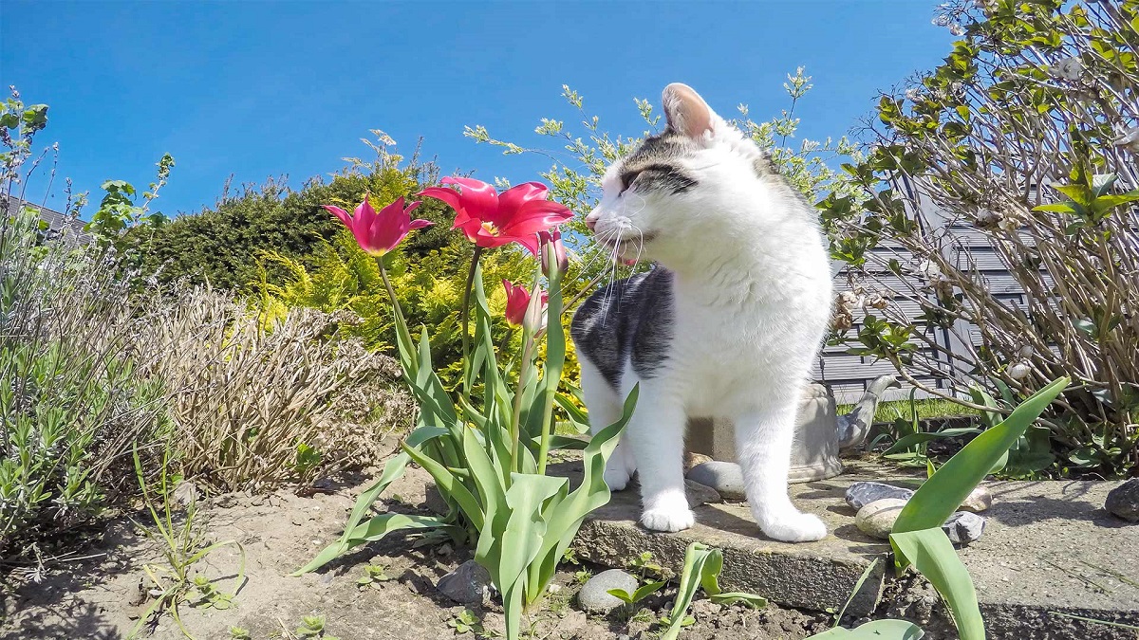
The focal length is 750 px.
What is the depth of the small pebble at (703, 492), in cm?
70.4
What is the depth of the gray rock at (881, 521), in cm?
55.4
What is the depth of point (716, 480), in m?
0.726
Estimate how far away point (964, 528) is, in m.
0.548
